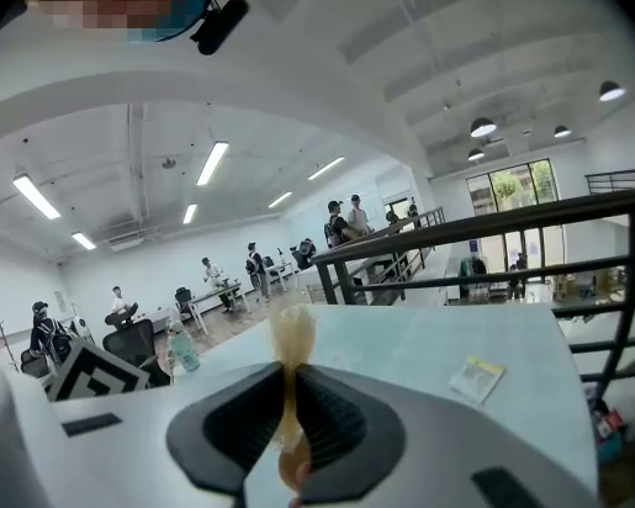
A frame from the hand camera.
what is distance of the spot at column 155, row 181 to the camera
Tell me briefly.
Maybe 120.2 in.

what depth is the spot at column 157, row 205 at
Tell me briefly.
151.5 in or so.

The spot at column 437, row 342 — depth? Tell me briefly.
Maybe 16.7 in.

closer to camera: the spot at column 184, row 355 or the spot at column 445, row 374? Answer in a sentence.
The spot at column 445, row 374 is the nearer one.

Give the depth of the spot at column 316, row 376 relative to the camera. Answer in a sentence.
The camera is 3.3 in from the spot at column 316, row 376.

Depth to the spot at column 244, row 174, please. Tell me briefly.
About 183.2 in from the camera.

